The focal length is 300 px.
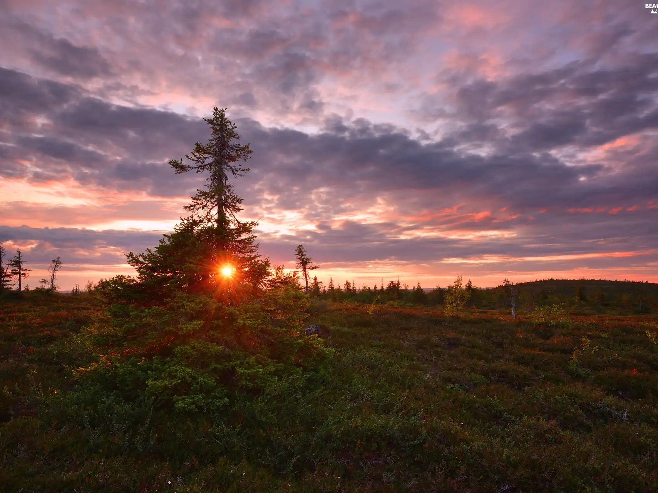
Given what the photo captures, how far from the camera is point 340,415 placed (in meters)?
10.3

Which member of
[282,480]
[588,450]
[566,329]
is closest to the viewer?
[282,480]

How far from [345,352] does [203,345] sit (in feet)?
33.1

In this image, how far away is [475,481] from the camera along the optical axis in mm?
8196

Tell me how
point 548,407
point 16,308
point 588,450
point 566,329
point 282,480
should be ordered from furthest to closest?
point 16,308
point 566,329
point 548,407
point 588,450
point 282,480

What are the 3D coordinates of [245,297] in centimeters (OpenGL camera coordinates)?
(-361, -221, -1284)

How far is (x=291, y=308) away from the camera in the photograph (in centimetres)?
1357

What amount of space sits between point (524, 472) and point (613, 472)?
272cm

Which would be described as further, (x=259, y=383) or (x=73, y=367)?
(x=73, y=367)

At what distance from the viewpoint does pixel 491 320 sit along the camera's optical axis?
31044 mm

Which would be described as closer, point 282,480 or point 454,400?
point 282,480

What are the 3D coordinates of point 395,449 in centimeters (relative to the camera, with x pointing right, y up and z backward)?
(197, -614, -922)

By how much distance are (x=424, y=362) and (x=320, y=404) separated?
9.52 m

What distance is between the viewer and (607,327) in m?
26.6

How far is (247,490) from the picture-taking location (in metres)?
7.19

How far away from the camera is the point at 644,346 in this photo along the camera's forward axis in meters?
22.0

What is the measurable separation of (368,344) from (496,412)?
30.6ft

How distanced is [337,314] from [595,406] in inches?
804

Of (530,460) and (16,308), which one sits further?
(16,308)

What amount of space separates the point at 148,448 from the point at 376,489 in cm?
622

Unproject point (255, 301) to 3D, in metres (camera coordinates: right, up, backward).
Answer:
(-3.22, -2.41, -12.90)

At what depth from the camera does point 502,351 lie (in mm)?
21182

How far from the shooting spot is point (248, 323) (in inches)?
443
